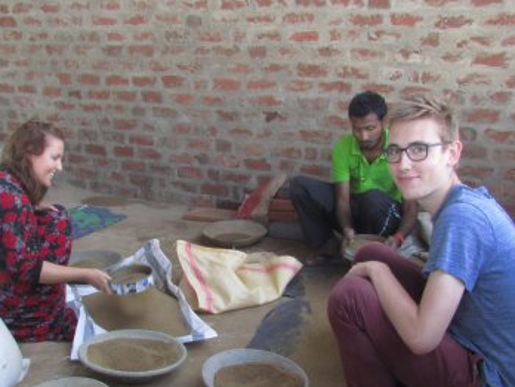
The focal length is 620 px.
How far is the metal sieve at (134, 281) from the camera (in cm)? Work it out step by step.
Endpoints: (109, 284), (154, 276)
Physical span: about 19.4 cm
Span in pixels = sqrt((154 - 109)^2 + (284 - 276)^2) = 46 px
Depth = focal length * physical span / span in pixels = 620 * 19.4 / 46 = 261.5 cm
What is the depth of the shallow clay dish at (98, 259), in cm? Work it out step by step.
Endpoints: (70, 256), (122, 259)
Physical span: about 28.2 cm
Span in pixels = sqrt((122 - 70)^2 + (259 - 256)^2) = 52 px
Depth = focal length * physical span / span in pixels = 620 * 28.2 / 52 = 336.2 cm
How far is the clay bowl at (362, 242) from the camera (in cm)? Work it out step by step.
Endpoints: (343, 257), (379, 236)
Physical span: about 21.4 cm
Span in pixels = sqrt((379 - 343)^2 + (257 - 236)^2) = 42 px
Depth = focal length * physical span / span in pixels = 620 * 21.4 / 42 = 315.9 cm
